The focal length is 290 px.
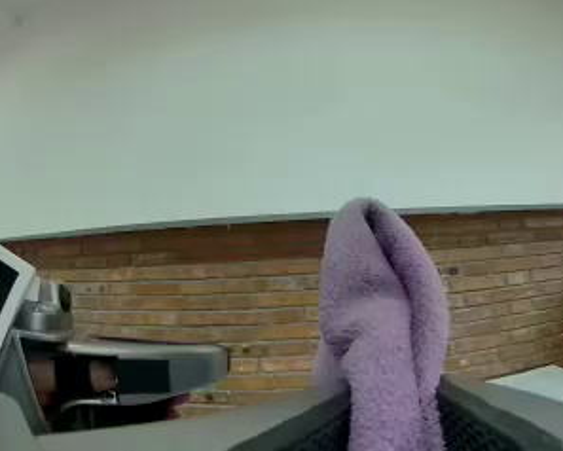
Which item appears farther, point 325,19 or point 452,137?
point 325,19

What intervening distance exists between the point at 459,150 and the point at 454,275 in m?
0.472

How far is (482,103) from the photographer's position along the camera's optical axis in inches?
34.02

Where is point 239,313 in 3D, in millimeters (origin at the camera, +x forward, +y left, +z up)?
(1075, 160, -314)

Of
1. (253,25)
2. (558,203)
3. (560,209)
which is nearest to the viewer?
(558,203)

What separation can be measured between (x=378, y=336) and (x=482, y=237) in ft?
3.544

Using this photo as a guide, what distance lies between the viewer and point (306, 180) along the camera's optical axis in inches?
37.91

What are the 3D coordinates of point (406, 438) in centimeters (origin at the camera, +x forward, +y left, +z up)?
(7.0, -3.2, -6.6)

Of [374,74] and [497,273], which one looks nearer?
[497,273]

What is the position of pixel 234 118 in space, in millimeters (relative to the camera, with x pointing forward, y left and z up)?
(1070, 185, 381)

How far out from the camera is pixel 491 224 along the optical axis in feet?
2.947

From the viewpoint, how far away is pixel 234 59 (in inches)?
44.36

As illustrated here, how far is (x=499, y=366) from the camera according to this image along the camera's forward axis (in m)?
0.783

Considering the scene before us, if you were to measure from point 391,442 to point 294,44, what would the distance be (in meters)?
1.283

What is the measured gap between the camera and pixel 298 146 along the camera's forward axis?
3.253ft

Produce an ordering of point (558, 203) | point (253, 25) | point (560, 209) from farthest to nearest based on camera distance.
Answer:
point (253, 25) > point (560, 209) > point (558, 203)

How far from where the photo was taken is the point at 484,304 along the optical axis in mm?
849

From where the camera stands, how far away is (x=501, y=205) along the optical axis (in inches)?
31.14

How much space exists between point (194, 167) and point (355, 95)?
624 millimetres

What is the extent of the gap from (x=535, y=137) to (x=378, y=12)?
869 mm

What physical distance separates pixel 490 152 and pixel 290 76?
0.802 m

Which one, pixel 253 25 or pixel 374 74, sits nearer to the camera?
pixel 374 74

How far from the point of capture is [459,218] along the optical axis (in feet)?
3.079
